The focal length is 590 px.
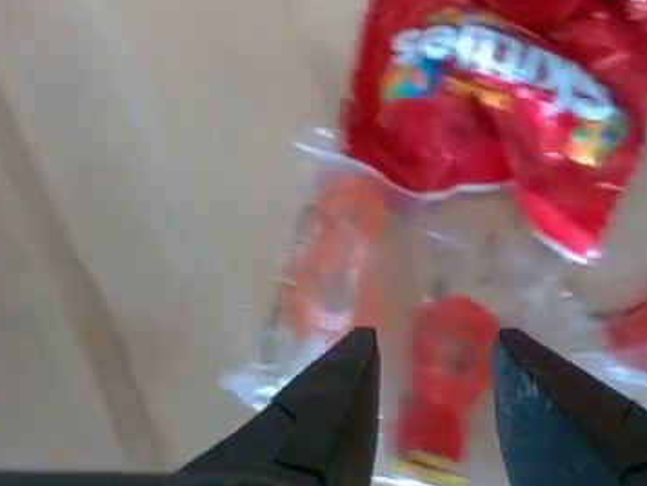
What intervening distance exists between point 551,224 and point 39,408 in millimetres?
140

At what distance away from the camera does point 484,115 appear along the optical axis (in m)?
0.140

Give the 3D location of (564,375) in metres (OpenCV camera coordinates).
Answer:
(0.034, 0.019, 0.080)

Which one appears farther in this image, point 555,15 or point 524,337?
point 555,15

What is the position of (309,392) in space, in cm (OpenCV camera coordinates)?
(-0.2, 1.9, 7.7)

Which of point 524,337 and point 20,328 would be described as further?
point 20,328

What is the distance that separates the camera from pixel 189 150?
0.165 meters

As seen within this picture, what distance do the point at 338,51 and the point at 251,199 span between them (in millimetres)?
47

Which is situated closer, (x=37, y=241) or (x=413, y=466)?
(x=413, y=466)

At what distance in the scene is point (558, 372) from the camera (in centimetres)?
8.1

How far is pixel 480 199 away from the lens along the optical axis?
0.504ft

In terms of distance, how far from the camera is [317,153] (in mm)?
161

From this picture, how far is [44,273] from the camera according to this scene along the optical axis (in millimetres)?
165

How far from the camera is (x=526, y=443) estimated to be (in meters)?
0.082

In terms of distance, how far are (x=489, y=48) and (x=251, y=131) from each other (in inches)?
2.62

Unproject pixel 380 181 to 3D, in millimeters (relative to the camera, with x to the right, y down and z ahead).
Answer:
(15, -16, 154)

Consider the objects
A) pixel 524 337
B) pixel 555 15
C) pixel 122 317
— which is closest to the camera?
pixel 524 337

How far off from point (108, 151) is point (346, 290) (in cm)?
7.6

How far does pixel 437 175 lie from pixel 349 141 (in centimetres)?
2.3

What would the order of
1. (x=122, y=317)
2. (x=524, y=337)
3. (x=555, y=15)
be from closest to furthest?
(x=524, y=337) → (x=555, y=15) → (x=122, y=317)

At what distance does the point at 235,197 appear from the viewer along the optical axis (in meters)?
0.162

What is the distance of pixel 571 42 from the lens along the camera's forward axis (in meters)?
0.138

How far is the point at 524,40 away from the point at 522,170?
0.099ft
